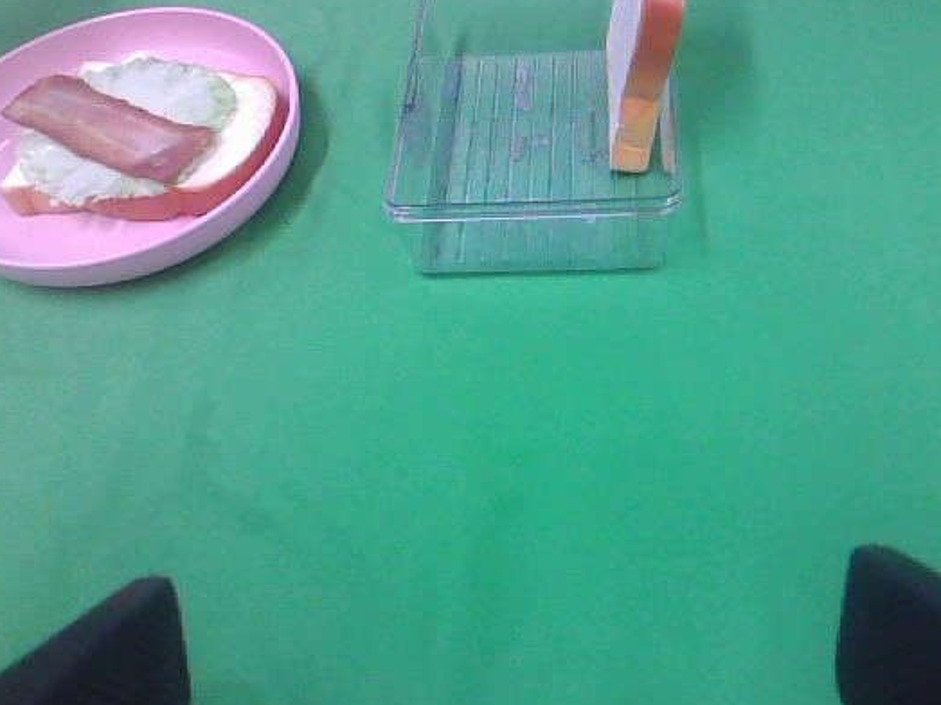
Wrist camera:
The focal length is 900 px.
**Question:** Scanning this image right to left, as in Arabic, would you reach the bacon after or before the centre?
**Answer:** after

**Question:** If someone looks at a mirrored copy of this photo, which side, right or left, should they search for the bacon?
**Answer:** right

